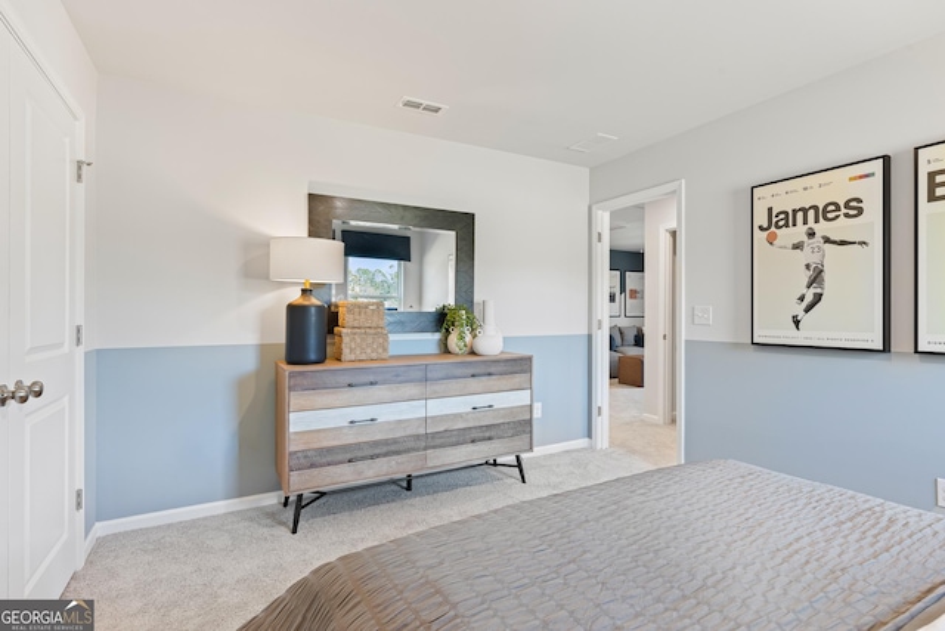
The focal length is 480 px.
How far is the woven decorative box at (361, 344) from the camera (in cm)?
291.6
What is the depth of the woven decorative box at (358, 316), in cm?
295.3
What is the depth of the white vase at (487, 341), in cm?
329.7
